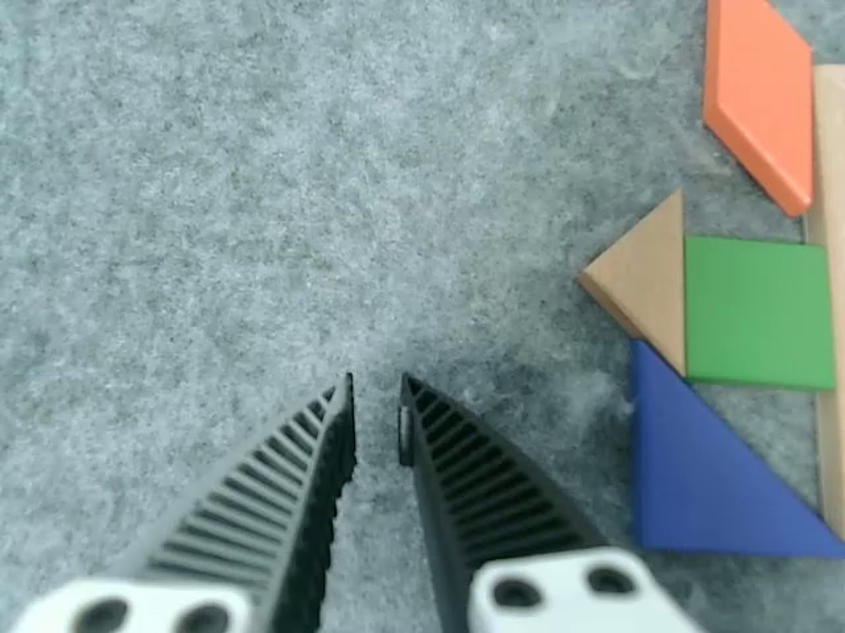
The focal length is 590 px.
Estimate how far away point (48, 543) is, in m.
0.146
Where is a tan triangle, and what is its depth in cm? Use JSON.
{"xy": [648, 276], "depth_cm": 14.6}
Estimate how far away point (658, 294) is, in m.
0.145
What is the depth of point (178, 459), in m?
0.149
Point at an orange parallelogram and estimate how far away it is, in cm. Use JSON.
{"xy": [758, 92], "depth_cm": 15.6}
